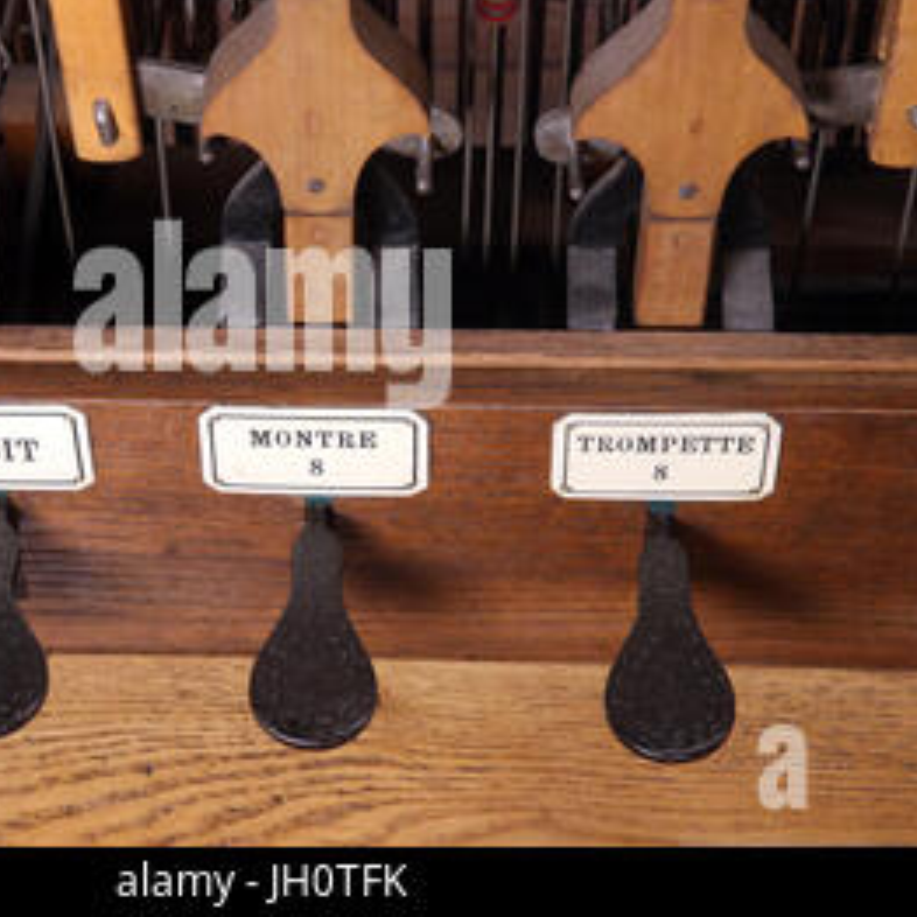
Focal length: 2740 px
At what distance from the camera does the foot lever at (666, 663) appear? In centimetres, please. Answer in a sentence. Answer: The depth of the foot lever at (666, 663) is 110.1 cm.
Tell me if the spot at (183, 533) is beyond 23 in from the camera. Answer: Yes.
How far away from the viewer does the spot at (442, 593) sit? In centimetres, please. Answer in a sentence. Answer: Looking through the camera, the spot at (442, 593) is about 122.9 cm away.
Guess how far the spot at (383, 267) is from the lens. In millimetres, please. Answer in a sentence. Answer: The distance between the lens and the spot at (383, 267) is 1177 mm.
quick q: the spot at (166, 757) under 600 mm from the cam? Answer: No.
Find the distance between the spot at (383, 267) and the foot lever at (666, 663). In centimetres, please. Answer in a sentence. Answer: The actual distance between the spot at (383, 267) and the foot lever at (666, 663) is close to 21.0 cm.
